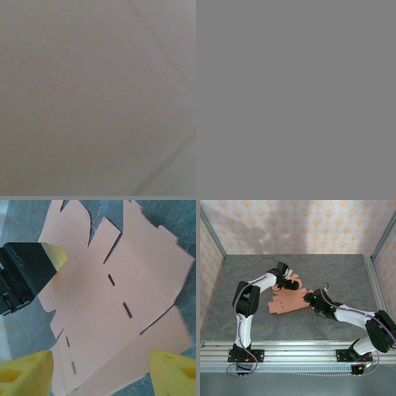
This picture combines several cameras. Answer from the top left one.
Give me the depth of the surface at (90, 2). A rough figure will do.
Looks like 10 centimeters.

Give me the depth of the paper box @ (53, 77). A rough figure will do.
Looks like 10 centimeters.

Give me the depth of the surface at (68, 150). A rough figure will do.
Looks like 11 centimeters.

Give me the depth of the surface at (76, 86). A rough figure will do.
Looks like 11 centimeters.

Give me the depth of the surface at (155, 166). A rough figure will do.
Looks like 12 centimeters.

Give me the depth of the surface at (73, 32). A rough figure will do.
Looks like 10 centimeters.

